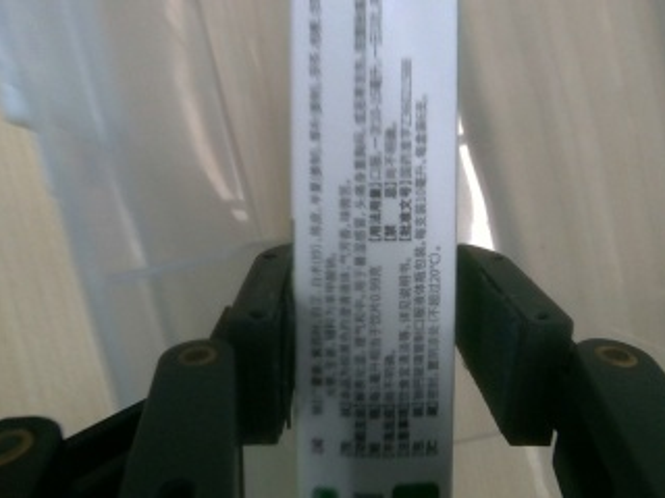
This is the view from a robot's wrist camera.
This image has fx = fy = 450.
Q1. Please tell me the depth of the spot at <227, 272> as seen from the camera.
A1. 17.7cm

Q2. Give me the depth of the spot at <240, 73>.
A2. 16.8cm

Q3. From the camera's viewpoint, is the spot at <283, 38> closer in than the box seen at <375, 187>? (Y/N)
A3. N

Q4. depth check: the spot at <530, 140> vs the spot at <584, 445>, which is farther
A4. The spot at <530, 140>

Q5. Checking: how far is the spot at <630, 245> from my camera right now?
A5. 16.9cm

